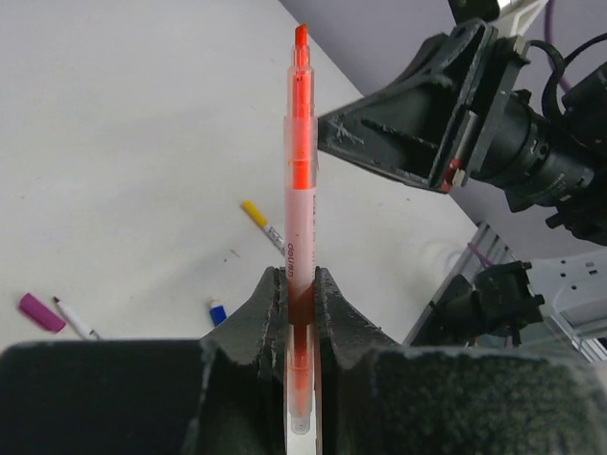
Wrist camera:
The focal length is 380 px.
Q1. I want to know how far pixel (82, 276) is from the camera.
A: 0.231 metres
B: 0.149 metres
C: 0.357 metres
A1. C: 0.357 metres

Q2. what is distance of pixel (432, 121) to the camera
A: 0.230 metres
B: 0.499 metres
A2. A: 0.230 metres

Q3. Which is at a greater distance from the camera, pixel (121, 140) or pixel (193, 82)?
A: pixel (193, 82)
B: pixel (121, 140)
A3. A: pixel (193, 82)

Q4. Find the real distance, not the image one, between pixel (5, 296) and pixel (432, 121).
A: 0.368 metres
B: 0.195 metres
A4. A: 0.368 metres

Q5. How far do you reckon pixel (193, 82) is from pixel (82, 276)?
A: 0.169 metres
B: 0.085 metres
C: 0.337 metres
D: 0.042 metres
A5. C: 0.337 metres

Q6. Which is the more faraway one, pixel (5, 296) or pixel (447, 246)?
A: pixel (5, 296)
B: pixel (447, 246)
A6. B: pixel (447, 246)

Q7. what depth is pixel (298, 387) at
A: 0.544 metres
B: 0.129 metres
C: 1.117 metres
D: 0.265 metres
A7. B: 0.129 metres

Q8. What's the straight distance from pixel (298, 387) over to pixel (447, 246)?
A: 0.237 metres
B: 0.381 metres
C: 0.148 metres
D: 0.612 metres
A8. D: 0.612 metres

